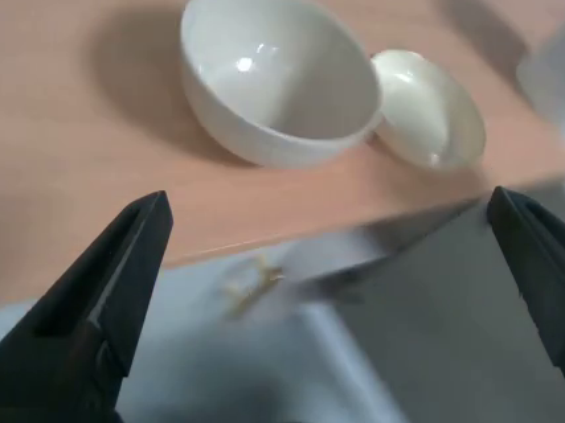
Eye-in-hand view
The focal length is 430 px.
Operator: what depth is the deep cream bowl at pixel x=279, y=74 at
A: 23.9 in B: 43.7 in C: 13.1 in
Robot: C
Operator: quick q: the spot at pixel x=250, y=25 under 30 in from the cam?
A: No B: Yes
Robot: B
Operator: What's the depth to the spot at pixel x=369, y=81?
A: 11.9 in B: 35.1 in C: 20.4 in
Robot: A
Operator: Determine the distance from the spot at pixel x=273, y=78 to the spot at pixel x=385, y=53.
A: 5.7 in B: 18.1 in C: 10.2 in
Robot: A
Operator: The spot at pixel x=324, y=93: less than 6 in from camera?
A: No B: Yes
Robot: A
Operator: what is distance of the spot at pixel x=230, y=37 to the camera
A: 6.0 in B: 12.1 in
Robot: B
